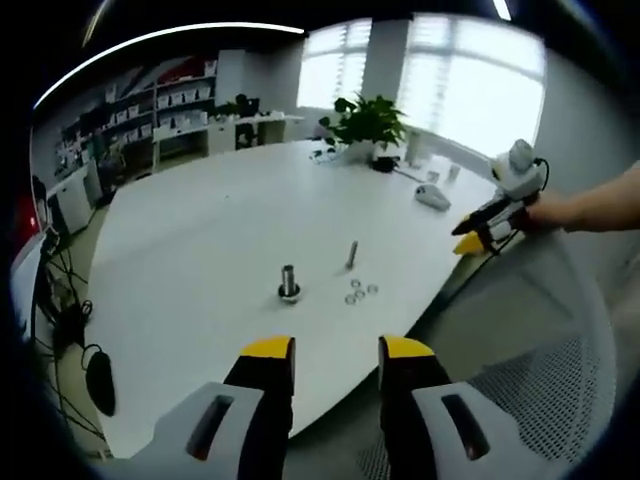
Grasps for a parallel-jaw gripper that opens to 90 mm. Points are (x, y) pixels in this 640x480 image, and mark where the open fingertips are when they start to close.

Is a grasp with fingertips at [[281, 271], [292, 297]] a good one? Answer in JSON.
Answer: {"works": true}

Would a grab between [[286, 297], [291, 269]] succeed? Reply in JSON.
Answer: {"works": true}

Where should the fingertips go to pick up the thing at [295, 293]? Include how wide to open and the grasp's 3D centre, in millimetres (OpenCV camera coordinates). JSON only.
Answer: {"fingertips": [[273, 276], [304, 290]], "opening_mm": 57, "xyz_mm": [-70, 60, 316]}

